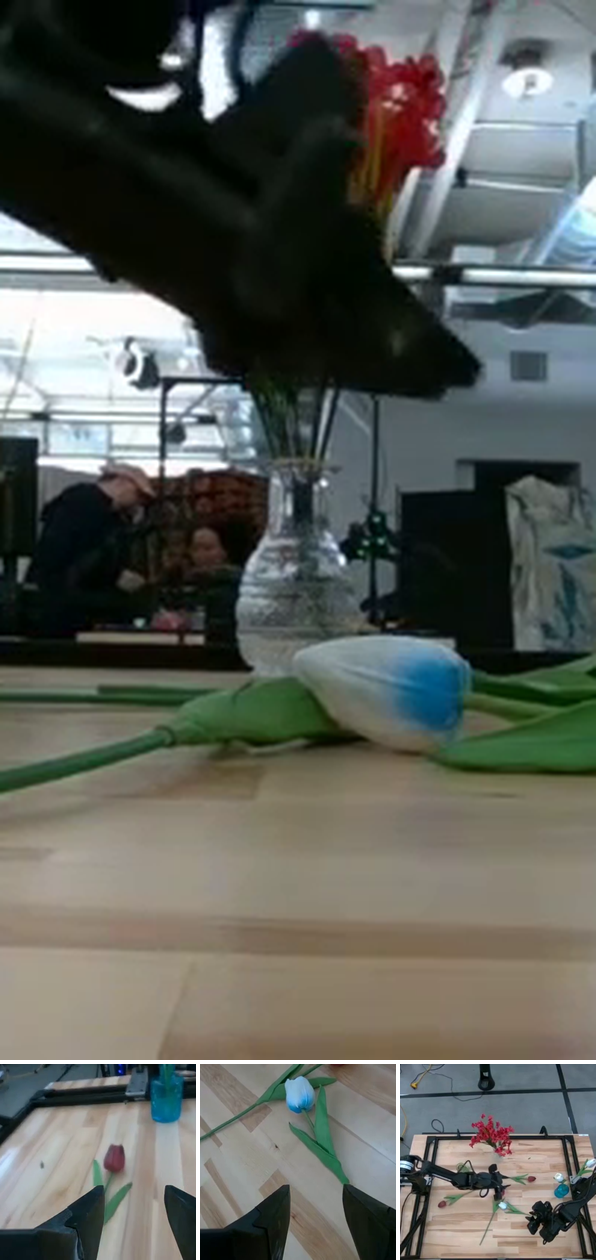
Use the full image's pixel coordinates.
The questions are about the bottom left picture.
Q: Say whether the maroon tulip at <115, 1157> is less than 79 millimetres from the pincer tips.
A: No.
